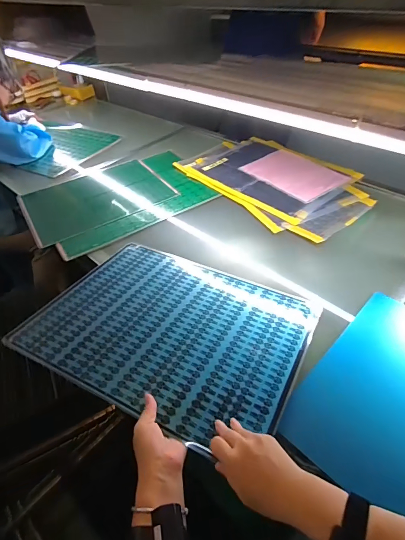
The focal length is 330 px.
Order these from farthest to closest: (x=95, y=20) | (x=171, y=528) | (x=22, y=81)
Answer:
(x=22, y=81)
(x=95, y=20)
(x=171, y=528)

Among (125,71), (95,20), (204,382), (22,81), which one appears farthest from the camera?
(22,81)

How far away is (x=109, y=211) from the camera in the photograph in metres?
1.696

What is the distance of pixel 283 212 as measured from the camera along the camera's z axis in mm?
961

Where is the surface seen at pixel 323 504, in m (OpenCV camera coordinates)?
(0.127, 0.247, 0.345)

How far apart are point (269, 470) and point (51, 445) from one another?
0.789 meters

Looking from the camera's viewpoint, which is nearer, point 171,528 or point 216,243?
point 171,528

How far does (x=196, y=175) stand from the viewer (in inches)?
45.44

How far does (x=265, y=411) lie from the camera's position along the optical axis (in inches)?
20.71

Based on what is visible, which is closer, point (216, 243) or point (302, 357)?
point (302, 357)

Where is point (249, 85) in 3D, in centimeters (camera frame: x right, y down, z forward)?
(13.9, -54.0, 95.8)

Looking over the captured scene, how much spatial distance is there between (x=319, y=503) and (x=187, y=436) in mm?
202

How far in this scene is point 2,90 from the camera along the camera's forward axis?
135.3 cm

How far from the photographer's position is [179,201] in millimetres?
1021

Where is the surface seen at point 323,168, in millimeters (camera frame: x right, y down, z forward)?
(403, -339, 1091)

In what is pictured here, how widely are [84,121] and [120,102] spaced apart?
0.270 metres

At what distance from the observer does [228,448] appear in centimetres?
41.5

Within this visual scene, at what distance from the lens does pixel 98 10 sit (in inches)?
57.76

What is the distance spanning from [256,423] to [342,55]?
1.783m

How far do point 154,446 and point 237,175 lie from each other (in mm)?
897

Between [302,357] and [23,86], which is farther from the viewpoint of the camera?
[23,86]

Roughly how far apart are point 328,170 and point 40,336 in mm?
967

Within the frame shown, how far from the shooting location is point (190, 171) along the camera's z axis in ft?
3.843
